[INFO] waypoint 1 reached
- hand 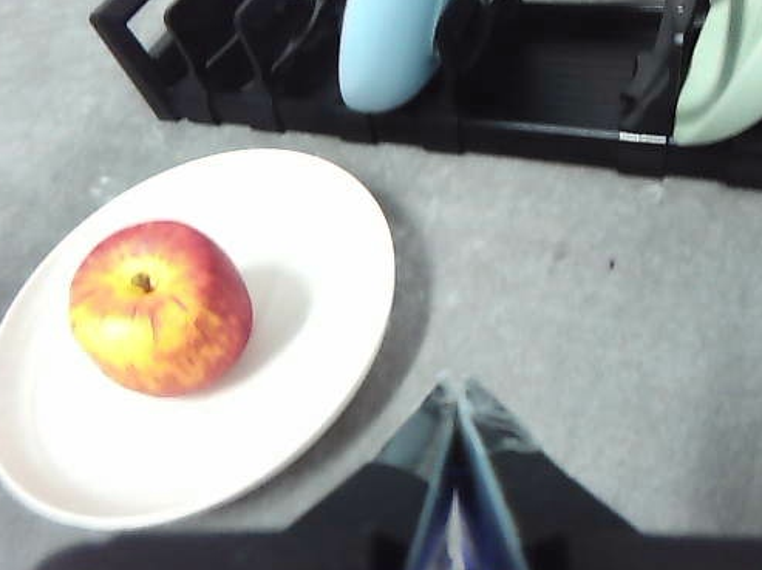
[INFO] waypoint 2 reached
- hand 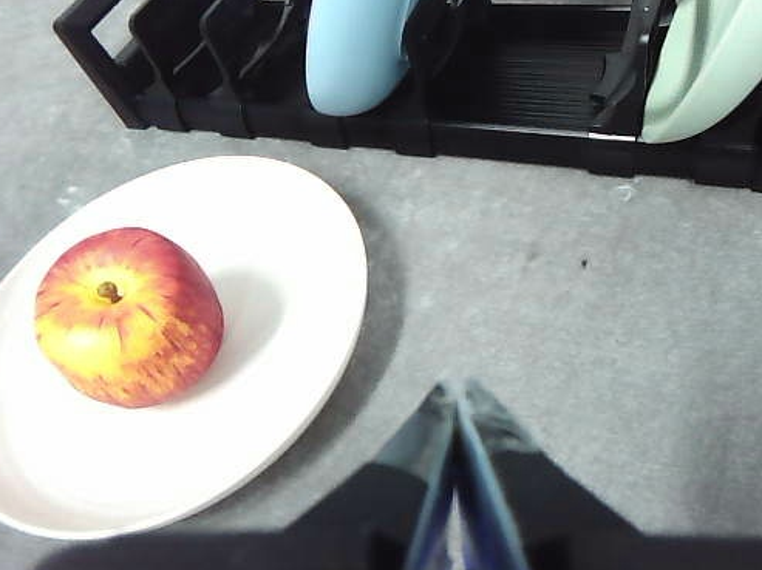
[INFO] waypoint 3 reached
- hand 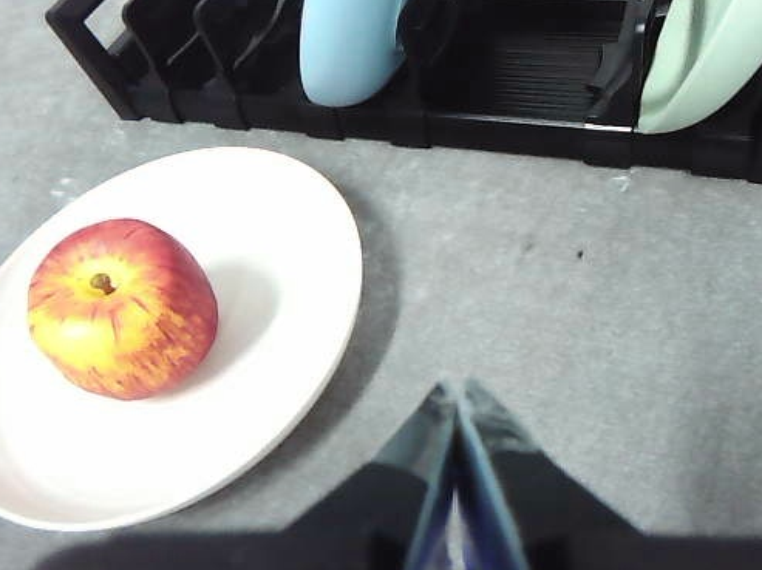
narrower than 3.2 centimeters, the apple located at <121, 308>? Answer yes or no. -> No.
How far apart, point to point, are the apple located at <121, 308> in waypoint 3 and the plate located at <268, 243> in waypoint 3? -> Measured point to point, the apple located at <121, 308> in waypoint 3 and the plate located at <268, 243> in waypoint 3 are 9.6 centimeters apart.
